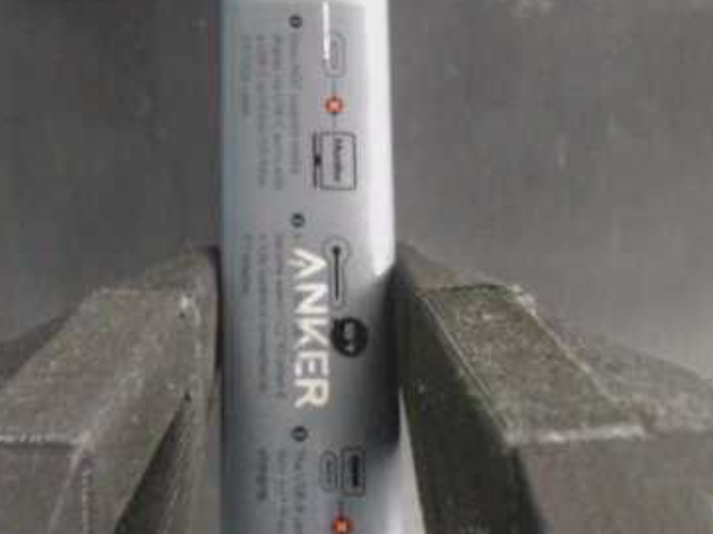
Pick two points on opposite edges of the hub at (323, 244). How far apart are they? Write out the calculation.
Physical size ≈ 2.2 cm
Edge pixels: (220, 244), (393, 244)
Size in pixels = 393 − 220 = 173 px
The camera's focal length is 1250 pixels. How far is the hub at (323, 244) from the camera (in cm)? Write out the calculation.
Depth = focal length × physical size / size in pixels = 1250 × 2.2 / 173 = 15.9 cm
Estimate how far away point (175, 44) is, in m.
0.243
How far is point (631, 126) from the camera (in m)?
0.242
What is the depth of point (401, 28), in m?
0.243
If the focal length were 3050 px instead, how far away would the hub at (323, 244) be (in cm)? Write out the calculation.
Depth = focal length × physical size / size in pixels = 3050 × 2.2 / 173 = 38.8 cm
